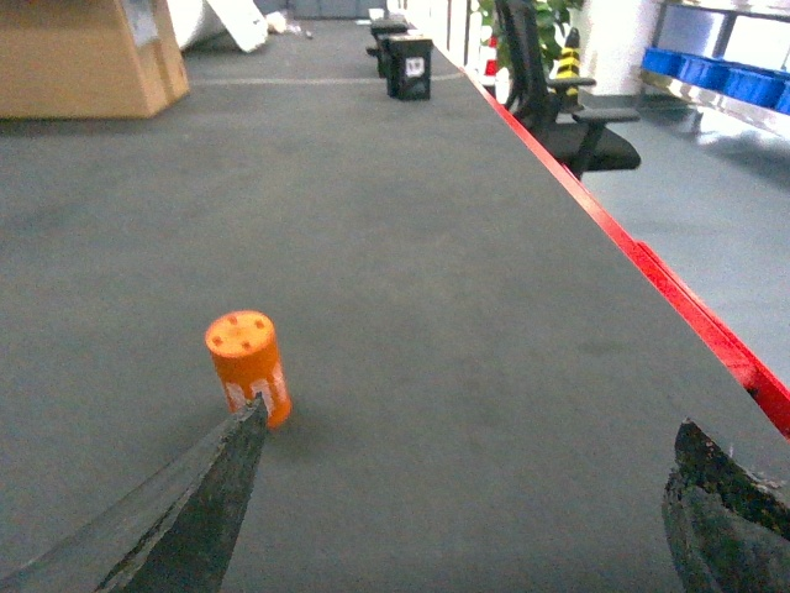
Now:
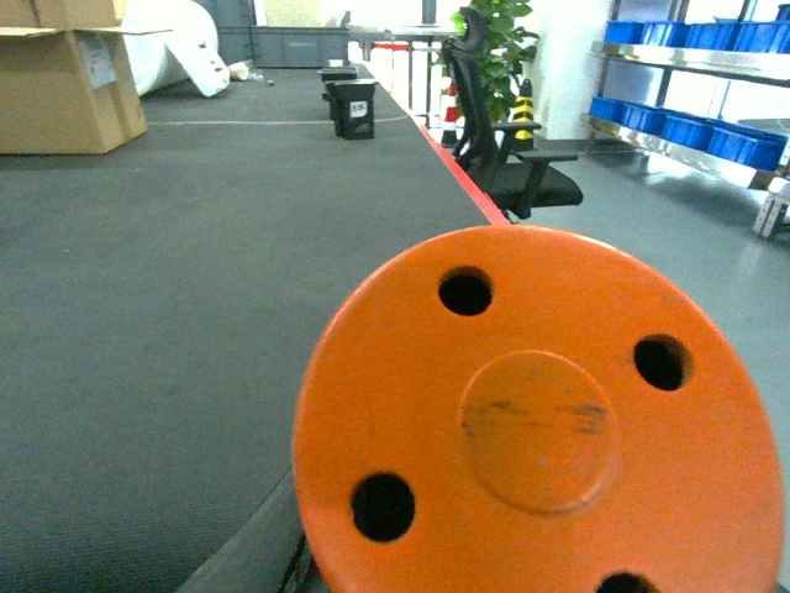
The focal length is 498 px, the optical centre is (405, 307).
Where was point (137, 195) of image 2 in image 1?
[190, 165]
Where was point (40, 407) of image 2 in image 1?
[122, 420]
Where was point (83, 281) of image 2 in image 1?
[147, 266]
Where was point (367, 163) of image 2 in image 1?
[427, 129]
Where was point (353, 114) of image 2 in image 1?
[409, 72]
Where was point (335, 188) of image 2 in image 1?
[398, 158]
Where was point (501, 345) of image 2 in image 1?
out of view
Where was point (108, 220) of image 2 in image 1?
[163, 194]
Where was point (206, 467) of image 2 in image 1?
[313, 502]
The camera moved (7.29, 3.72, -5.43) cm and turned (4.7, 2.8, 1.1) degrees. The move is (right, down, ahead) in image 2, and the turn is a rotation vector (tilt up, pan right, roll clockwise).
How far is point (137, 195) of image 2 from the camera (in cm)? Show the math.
Match in image 1: (190, 165)
Lens distortion: small
With the camera's turn undone = (190, 165) rotated by (-4.7, -2.8, -1.1) degrees = (163, 210)
Disparity in x = 163 - 137 = 26 px
Pixels from centre = 163 - 405 = -242 px
Depth = (focal length * move right - pixels from centre * move ahead) / disparity = (498 * 7.29 - (-242) * (-5.43)) / 26 = (3630.42 - 1314.06) / 26 = 2316.36 / 26 = 89.1 cm
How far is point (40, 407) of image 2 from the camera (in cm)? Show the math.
Match in image 1: (122, 420)
Lens distortion: small
With the camera's turn undone = (122, 420) rotated by (-4.7, -2.8, -1.1) degrees = (84, 474)
Disparity in y = 474 - 407 = 67 px
Pixels from centre = 474 - 307 = 167 px
Depth = (focal length * move down - pixels from centre * move ahead) / disparity = (498 * 3.72 - 167 * (-5.43)) / 67 = (1852.56 - (-906.81)) / 67 = 2759.37 / 67 = 41.2 cm
